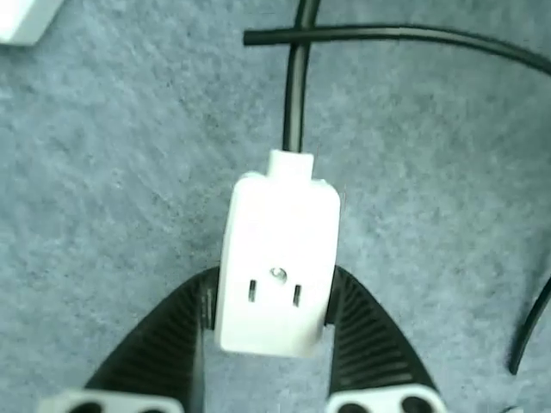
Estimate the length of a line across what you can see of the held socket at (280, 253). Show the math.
True span ≈ 3.3 cm
Edges: (222, 247), (335, 260)
Apparent span = √((335 − 222)² + (260 − 247)²) = 114 px
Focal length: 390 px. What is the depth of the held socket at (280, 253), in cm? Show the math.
Depth = focal length × true span ÷ apparent span = 390 × 3.3 ÷ 114 = 11.3 cm
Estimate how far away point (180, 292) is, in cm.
11.0
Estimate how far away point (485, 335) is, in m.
0.197
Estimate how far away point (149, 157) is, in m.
0.160
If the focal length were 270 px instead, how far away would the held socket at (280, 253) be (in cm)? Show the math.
Depth = focal length × true span ÷ apparent span = 270 × 3.3 ÷ 114 = 7.8 cm
